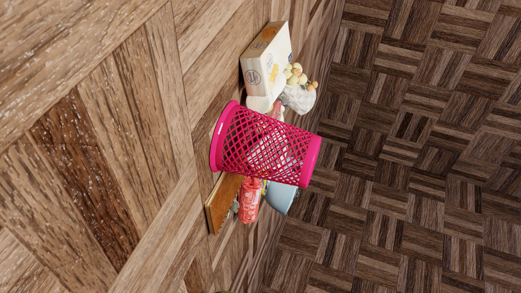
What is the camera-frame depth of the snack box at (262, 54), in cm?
93.7
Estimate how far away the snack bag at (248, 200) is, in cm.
124.1
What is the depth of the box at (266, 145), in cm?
121.8
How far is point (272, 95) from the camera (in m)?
1.003
